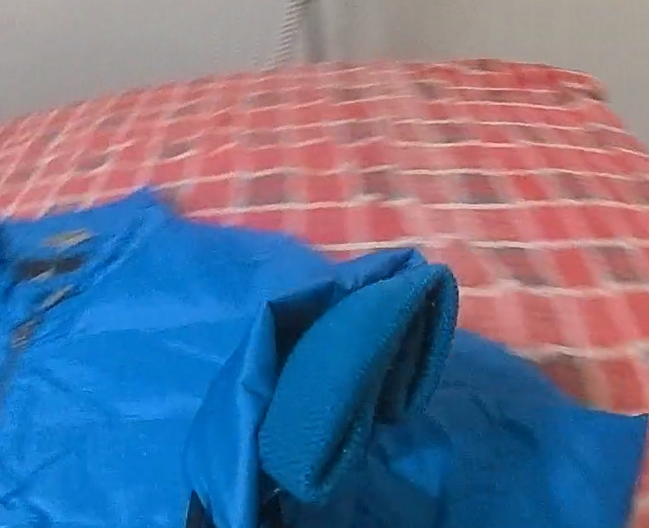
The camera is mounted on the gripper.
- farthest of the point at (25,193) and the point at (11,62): The point at (11,62)
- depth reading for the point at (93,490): 21 cm
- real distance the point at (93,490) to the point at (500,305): 26 cm
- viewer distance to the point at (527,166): 43 cm
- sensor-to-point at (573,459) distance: 21 cm
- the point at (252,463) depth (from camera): 9 cm
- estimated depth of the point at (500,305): 31 cm
